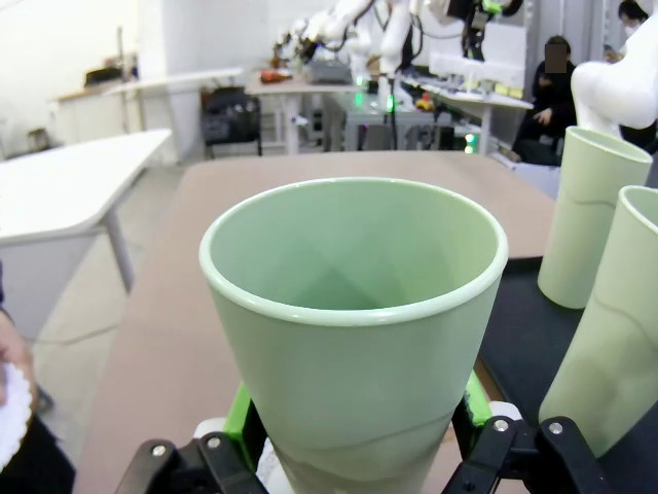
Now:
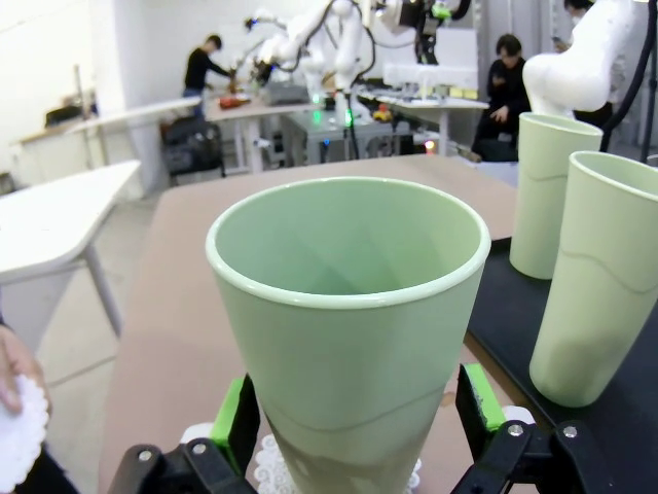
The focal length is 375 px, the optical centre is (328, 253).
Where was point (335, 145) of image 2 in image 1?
[374, 130]
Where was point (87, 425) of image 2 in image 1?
[96, 387]
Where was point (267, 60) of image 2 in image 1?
[313, 37]
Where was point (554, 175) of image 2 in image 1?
[596, 200]
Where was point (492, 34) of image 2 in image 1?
[543, 34]
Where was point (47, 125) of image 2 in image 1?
[87, 84]
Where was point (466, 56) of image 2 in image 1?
[514, 53]
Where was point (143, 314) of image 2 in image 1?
[147, 297]
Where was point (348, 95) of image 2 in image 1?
[391, 80]
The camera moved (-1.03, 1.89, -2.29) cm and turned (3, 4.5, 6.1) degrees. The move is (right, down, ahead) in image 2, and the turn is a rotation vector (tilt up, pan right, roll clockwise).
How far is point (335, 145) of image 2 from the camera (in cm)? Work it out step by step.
In image 1: (374, 130)
Lens distortion: small
With the camera's turn undone = (374, 130) rotated by (-3, -4.5, -6.1) degrees = (332, 149)
Disparity in y = 149 - 145 = 4 px, too small to triangulate
Depth ≈ 207.0 cm
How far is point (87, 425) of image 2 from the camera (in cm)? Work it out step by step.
In image 1: (96, 387)
Lens distortion: too large to triangulate
Depth ≈ 108.3 cm
